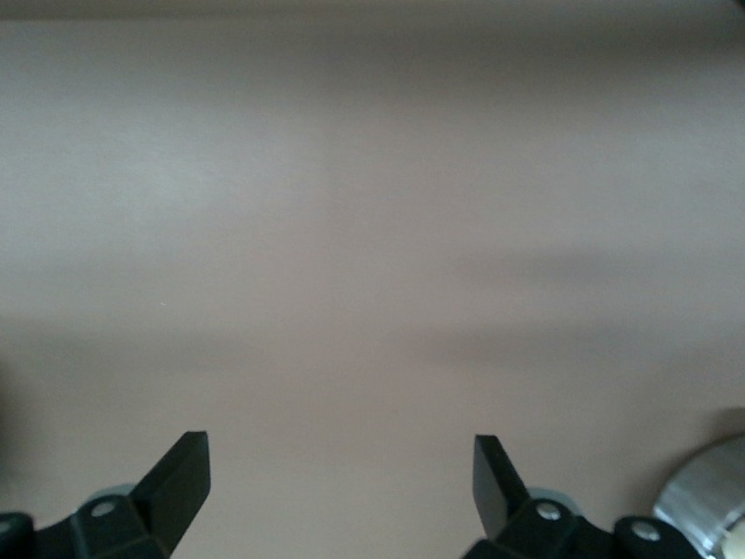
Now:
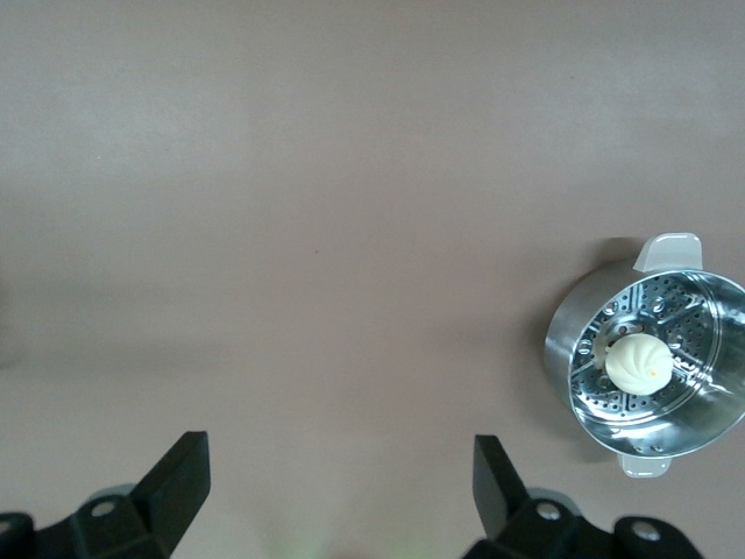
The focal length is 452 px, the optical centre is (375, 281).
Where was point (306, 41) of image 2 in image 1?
[399, 190]
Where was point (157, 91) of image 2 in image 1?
[232, 237]
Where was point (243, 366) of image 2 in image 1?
[304, 529]
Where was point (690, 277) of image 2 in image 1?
out of view
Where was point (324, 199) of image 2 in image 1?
[407, 356]
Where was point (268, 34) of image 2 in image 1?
[357, 182]
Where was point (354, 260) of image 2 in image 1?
[437, 421]
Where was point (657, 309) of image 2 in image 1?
out of view
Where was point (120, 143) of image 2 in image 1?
[187, 289]
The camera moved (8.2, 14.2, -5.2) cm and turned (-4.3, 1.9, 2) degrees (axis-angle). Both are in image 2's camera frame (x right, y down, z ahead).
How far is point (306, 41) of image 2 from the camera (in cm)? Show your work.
Same point in image 1: (399, 190)
Lens distortion: small
Without the rotation = (399, 190) rotated by (4.3, -1.9, -2) degrees = (380, 154)
Parallax in y = 154 - 41 = 113 px
Pixels from centre = 154 - 281 = -127 px
Depth = (focal length · move down - pixels from centre · move ahead) / parallax = (452 · 14.2 - (-127) · (-5.2)) / 113 = (6418.4 - 660.4) / 113 = 5758 / 113 = 51.0 cm
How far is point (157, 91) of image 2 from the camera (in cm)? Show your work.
Same point in image 1: (232, 237)
Lens distortion: small
Without the rotation = (232, 237) rotated by (4.3, -1.9, -2) degrees = (212, 207)
Parallax in y = 207 - 91 = 116 px
Pixels from centre = 207 - 281 = -74 px
Depth = (focal length · move down - pixels from centre · move ahead) / parallax = (452 · 14.2 - (-74) · (-5.2)) / 116 = (6418.4 - 384.8) / 116 = 6033.6 / 116 = 52.0 cm
